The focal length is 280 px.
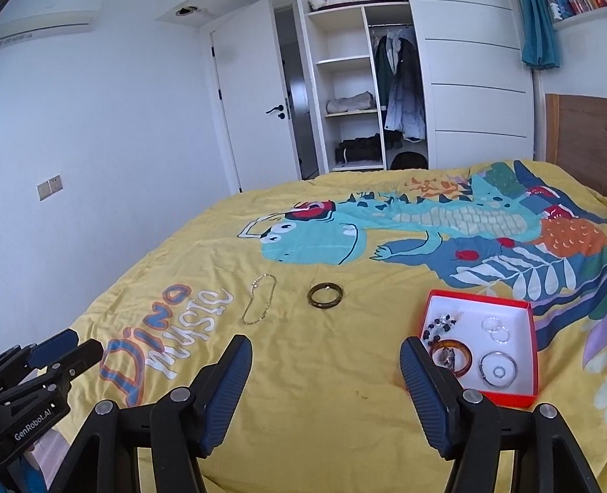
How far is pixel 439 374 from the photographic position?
8.2cm

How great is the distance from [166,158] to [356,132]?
1476 mm

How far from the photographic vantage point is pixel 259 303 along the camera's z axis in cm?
61.7

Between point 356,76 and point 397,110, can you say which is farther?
point 356,76

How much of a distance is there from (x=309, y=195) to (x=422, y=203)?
1.642 feet

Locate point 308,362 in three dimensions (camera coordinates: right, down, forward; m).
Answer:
(0.006, 0.194, 0.441)

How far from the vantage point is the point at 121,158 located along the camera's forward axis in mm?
1517

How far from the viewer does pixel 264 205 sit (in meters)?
1.256

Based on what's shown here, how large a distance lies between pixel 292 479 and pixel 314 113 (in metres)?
1.786

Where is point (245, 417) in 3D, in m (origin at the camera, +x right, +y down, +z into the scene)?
(-0.093, 0.252, 0.354)

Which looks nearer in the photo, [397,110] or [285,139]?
[397,110]

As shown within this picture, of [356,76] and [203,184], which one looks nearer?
[356,76]

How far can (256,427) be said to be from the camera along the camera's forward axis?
0.335 m

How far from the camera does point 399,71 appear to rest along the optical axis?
55.56 inches

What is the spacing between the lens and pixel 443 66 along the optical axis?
1.225m

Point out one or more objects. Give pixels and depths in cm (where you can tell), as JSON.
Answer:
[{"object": "dark bangle", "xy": [325, 296]}, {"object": "amber bangle", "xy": [452, 354]}, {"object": "red box", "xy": [533, 349], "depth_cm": 30.6}, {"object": "gold chain", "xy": [259, 299]}]

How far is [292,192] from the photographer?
4.395ft

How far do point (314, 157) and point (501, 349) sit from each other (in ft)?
7.036
